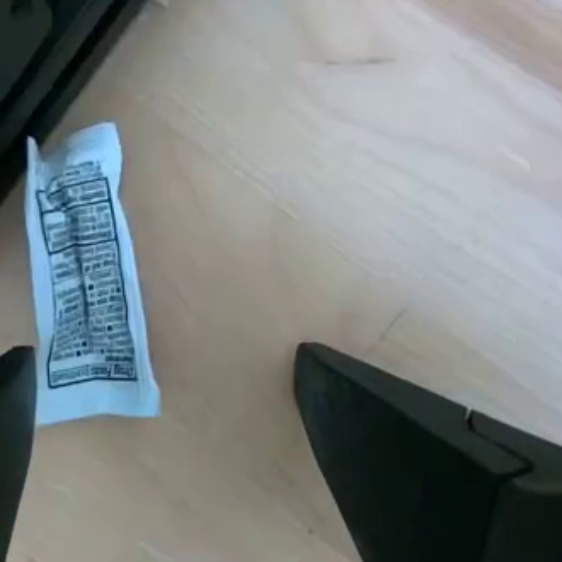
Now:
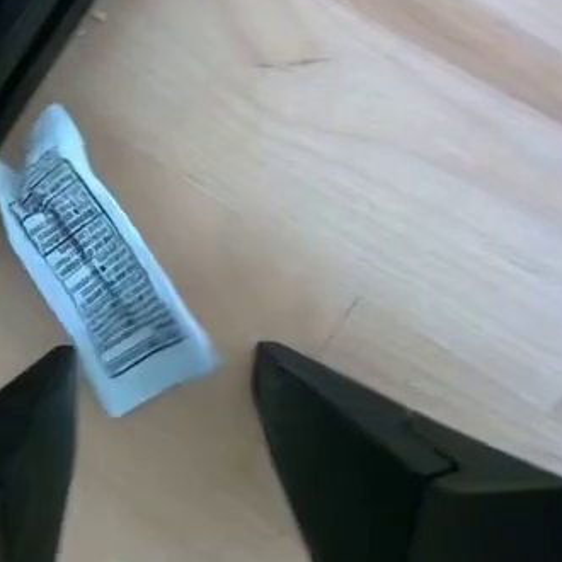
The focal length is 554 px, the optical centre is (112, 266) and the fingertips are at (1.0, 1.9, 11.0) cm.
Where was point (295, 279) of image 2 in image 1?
[344, 283]
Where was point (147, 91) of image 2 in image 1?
[204, 80]
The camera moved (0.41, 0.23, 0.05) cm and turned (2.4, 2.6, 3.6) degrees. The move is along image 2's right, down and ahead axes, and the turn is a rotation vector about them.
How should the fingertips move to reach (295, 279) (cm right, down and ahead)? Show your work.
Same point in image 1: (344, 283)
Lens distortion: small
Without the rotation = (344, 283) rotated by (-2.4, -2.6, -3.6) degrees = (317, 292)
Disparity in x = 317 - 295 = 22 px
Pixels from centre = 317 - 112 = 205 px
Depth = (focal length * move right - pixels from centre * move ahead) / disparity = (554 * 0.41 - 205 * 0.05) / 22 = (227.14 - 10.25) / 22 = 216.89 / 22 = 9.9 cm
Right of the camera = (x - centre x) * depth / focal length = (295 - 112) * 9.9 / 554 = 3.3 cm
Down from the camera = (y - centre y) * depth / focal length = (279 - 266) * 9.9 / 554 = 0.2 cm
From the fingertips = (right, down, depth) - fingertips = (3.3, 0.2, 9.9) - (1.0, 1.9, 11.0) = (2.3, -1.7, -1.1) cm
Between the fingers? no
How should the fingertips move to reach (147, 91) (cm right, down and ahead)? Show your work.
Same point in image 1: (204, 80)
Lens distortion: small
Without the rotation = (204, 80) rotated by (-2.4, -2.6, -3.6) degrees = (166, 102)
Disparity in x = 166 - 147 = 19 px
Pixels from centre = 166 - 112 = 54 px
Depth = (focal length * move right - pixels from centre * move ahead) / disparity = (554 * 0.41 - 54 * 0.05) / 19 = (227.14 - 2.7) / 19 = 224.44 / 19 = 11.8 cm
Right of the camera = (x - centre x) * depth / focal length = (147 - 112) * 11.8 / 554 = 0.7 cm
Down from the camera = (y - centre y) * depth / focal length = (91 - 266) * 11.8 / 554 = -3.7 cm
From the fingertips = (right, down, depth) - fingertips = (0.7, -3.7, 11.8) - (1.0, 1.9, 11.0) = (-0.3, -5.6, 0.8) cm
Between the fingers? no
